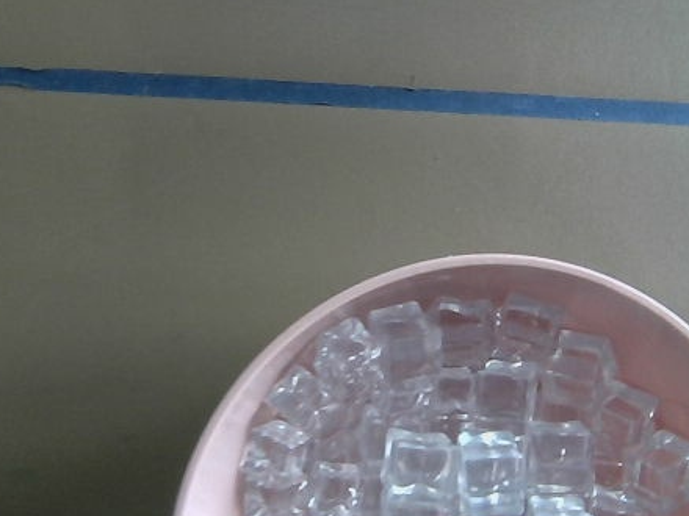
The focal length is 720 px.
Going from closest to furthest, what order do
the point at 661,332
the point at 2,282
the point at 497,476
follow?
the point at 661,332
the point at 497,476
the point at 2,282

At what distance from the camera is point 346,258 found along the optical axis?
1.069 ft

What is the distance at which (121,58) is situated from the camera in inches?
12.77

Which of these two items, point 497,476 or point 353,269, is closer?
point 497,476

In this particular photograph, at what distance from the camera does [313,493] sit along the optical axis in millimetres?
277

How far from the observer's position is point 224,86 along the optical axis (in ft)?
1.066

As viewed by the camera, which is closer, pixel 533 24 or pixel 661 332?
pixel 661 332

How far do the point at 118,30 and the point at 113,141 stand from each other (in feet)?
0.159

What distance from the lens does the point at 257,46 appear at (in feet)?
1.066

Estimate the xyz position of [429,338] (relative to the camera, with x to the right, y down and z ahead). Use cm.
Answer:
(3.3, 3.1, 27.7)

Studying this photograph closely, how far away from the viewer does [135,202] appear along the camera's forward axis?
0.325 m

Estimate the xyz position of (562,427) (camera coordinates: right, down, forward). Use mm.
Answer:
(83, 65, 271)

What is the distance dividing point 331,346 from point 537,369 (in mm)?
82

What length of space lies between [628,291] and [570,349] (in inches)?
2.19

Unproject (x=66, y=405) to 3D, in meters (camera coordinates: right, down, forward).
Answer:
(-0.123, 0.066, 0.324)

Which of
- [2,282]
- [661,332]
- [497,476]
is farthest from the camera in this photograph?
[2,282]

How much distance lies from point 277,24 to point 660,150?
182 millimetres

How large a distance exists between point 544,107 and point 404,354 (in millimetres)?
135

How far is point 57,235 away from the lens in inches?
12.76

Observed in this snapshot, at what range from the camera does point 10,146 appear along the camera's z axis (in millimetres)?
324

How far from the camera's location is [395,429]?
27.4cm

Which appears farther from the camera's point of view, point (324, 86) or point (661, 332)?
point (324, 86)

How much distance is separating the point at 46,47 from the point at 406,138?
16.2 cm
